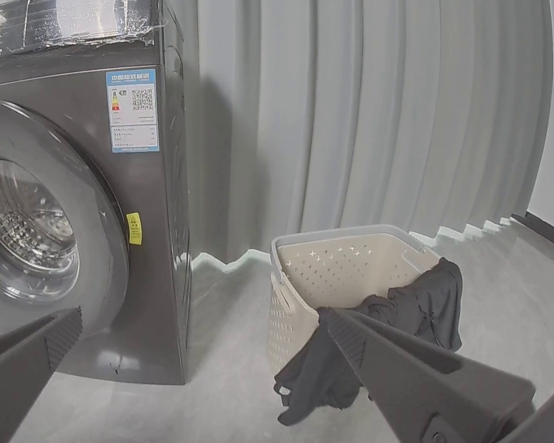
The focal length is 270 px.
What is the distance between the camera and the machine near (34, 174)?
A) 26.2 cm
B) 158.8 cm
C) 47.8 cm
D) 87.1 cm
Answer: A
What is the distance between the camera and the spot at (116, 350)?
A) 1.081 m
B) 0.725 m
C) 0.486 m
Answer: C
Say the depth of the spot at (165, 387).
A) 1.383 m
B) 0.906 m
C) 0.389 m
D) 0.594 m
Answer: D
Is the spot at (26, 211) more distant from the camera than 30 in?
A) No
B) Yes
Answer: A
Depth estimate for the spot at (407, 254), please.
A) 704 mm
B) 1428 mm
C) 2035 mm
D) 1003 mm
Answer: A
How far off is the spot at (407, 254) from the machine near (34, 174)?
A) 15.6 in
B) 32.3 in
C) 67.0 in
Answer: B
